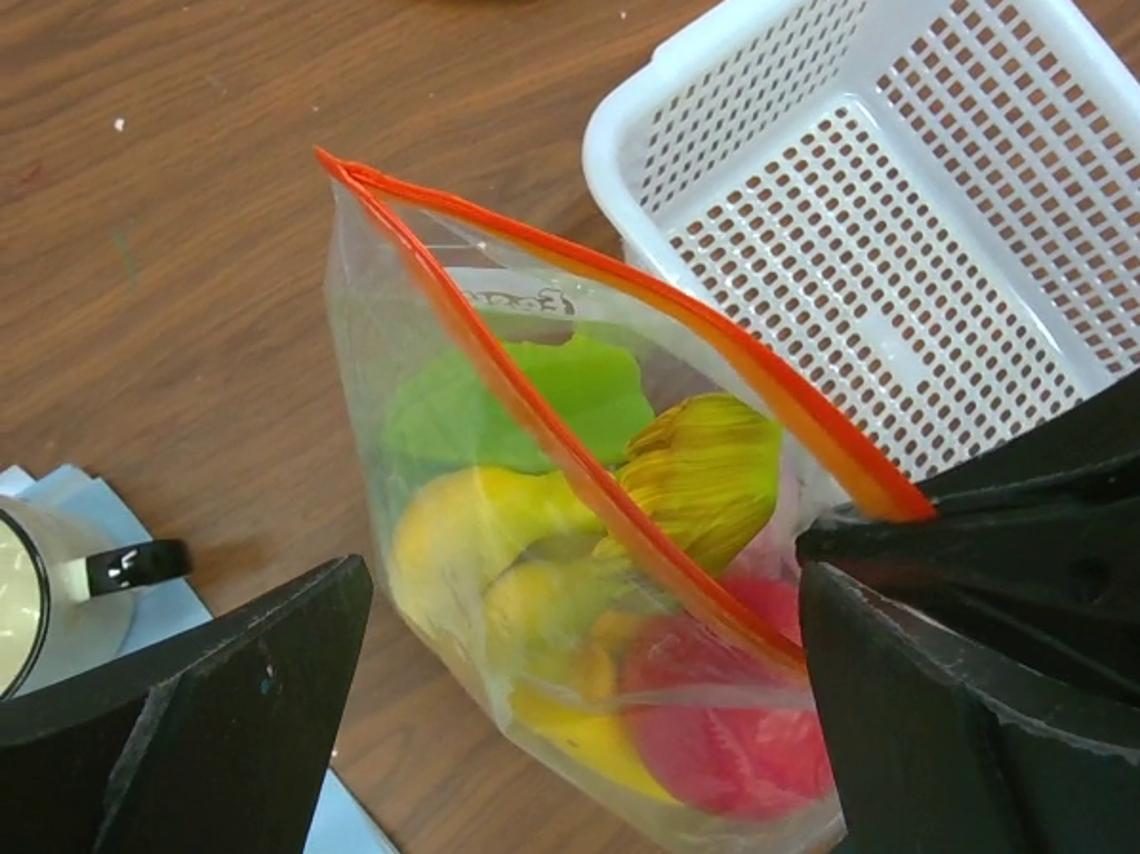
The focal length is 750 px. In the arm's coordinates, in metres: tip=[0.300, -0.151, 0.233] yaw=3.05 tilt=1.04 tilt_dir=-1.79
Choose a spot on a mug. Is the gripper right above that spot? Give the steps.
Mug: pixel (39, 601)
Going straight down, the gripper lands at: (554, 580)
Error right in the picture ≈ -0.155 m
Error up in the picture ≈ -0.007 m
Picture right, in the arm's axes = (cos(yaw), sin(yaw)) = (cos(3.05), sin(3.05)) = (-0.996, 0.091)
Picture up, in the arm's axes = (-sin(yaw), cos(yaw)) = (-0.091, -0.996)
Move = error right × picture right + error up × picture up = -0.155 × (-0.996, 0.091) + (-0.007) × (-0.091, -0.996) = (0.155, -0.007) m
Target = tip + move = (0.300, -0.151) + (0.155, -0.007) = (0.455, -0.158) m
Length of the move = √(0.155² + (-0.007)²) = 0.155 m
Lined up (within 0.02 m)? 0.155 ≥ 0.02, so no
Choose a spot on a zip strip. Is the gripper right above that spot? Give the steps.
Zip strip: pixel (763, 382)
Going straight down, the gripper lands at: (554, 580)
Error right in the picture ≈ 0.032 m
Error up in the picture ≈ 0.037 m
Picture right, in the arm's axes = (cos(yaw), sin(yaw)) = (cos(3.05), sin(3.05)) = (-0.996, 0.091)
Picture up, in the arm's axes = (-sin(yaw), cos(yaw)) = (-0.091, -0.996)
Move = error right × picture right + error up × picture up = 0.032 × (-0.996, 0.091) + 0.037 × (-0.091, -0.996) = (-0.035, -0.034) m
Target = tip + move = (0.300, -0.151) + (-0.035, -0.034) = (0.265, -0.185) m
Length of the move = √((-0.035)² + (-0.034)²) = 0.049 m
Lined up (within 0.02 m)? 0.049 ≥ 0.02, so no
